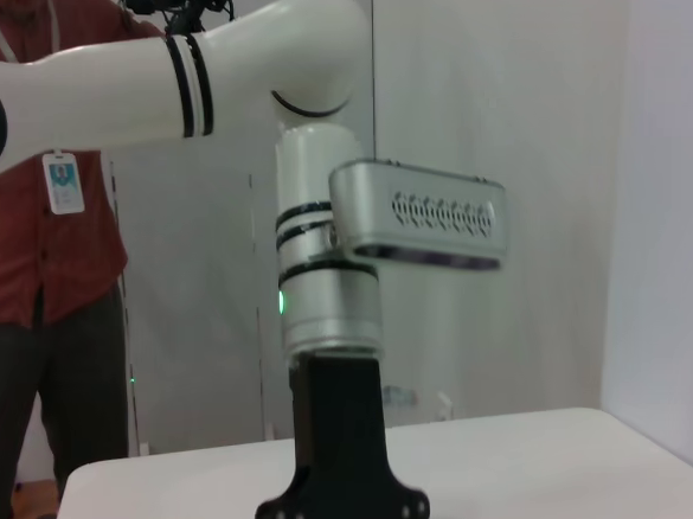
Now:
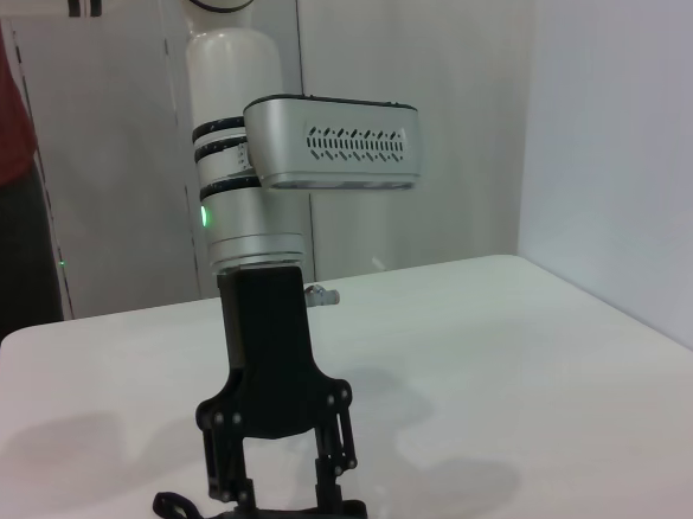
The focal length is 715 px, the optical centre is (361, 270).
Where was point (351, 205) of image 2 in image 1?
[419, 337]
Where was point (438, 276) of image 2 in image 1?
[515, 427]
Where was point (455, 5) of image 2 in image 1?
[531, 151]
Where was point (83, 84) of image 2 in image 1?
[171, 213]
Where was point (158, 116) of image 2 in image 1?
[237, 244]
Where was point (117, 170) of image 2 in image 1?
[195, 293]
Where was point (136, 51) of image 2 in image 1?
[223, 184]
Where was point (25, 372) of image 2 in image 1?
[91, 511]
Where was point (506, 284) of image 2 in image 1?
[589, 441]
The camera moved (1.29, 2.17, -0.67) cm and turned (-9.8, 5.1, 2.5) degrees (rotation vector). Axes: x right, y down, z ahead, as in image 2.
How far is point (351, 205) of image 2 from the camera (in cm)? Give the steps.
In image 1: (419, 337)
Lens distortion: small
Corrected for the turn = (419, 337) rotated by (9.8, -5.1, -2.5) degrees = (355, 213)
Parallax in y = 213 - 205 = 8 px, too small to triangulate
Estimated depth: about 184.4 cm
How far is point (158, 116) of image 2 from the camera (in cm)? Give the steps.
In image 1: (237, 244)
Lens distortion: small
Corrected for the turn = (237, 244) rotated by (9.8, -5.1, -2.5) degrees = (163, 125)
Parallax in y = 125 - 116 = 9 px, too small to triangulate
Estimated depth: about 190.4 cm
